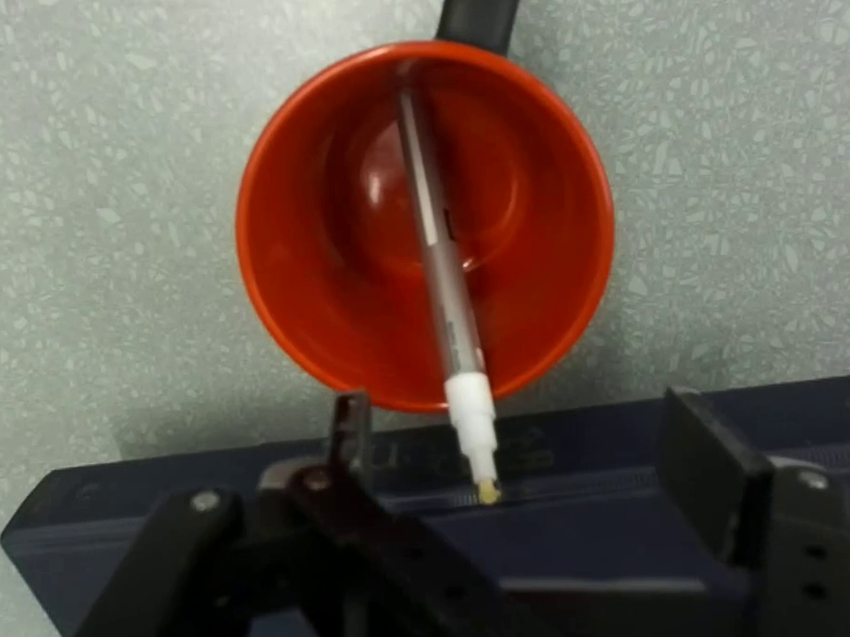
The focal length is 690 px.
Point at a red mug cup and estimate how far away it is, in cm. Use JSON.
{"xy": [328, 236], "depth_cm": 21.5}
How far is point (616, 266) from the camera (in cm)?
24.6
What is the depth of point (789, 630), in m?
0.08
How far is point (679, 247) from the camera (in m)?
0.24
